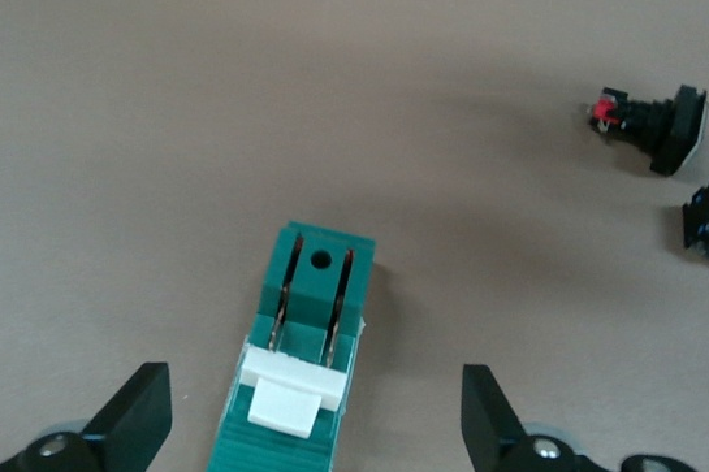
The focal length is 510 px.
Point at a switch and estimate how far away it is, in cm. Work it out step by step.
Pixel: (298, 406)
Endpoints: (240, 357), (348, 386)
Apparent span = √((348 − 240)² + (386 − 357)²) = 112 px
True span ≈ 4.0 cm
Depth = focal length × true span / apparent span = 510 × 4.0 / 112 = 18.2 cm
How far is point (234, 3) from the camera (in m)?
0.366
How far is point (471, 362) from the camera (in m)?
0.237
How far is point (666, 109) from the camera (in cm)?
31.0
